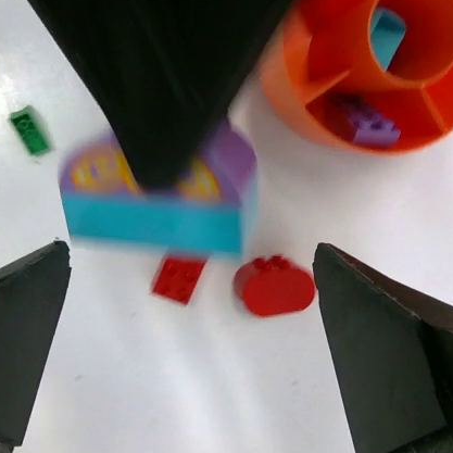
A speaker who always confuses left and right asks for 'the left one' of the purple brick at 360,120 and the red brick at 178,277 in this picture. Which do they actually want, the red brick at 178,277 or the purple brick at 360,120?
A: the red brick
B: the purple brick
B
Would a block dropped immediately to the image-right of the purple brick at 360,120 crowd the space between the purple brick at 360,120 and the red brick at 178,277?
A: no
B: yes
A
